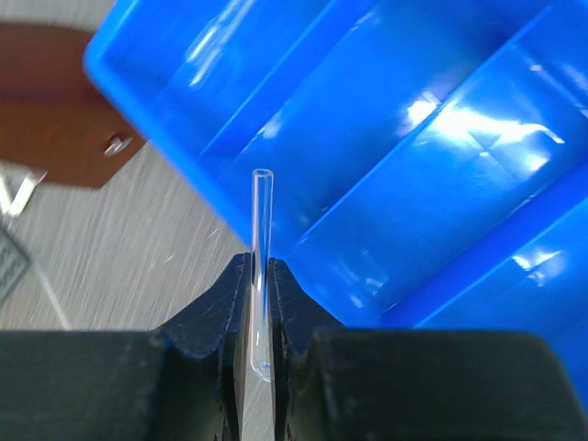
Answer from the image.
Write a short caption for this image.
Gripper holding a clear tube near a blue bin
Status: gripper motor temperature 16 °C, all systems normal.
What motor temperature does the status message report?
16 °C
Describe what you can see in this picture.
Two black gripper fingers hold a clear, narrow tube with a rounded end, in front of a grey surface. A shiny blue container with divided sections fills much of the right side. At the upper left there is a brown object with a small round metal fitting, and part of a dark object shows at the left edge.
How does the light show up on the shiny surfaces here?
Bright white reflections show on the glossy plastic.
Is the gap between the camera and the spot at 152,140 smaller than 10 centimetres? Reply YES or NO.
NO
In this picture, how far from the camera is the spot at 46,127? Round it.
The range from the camera to the spot at 46,127 is 24 centimetres.
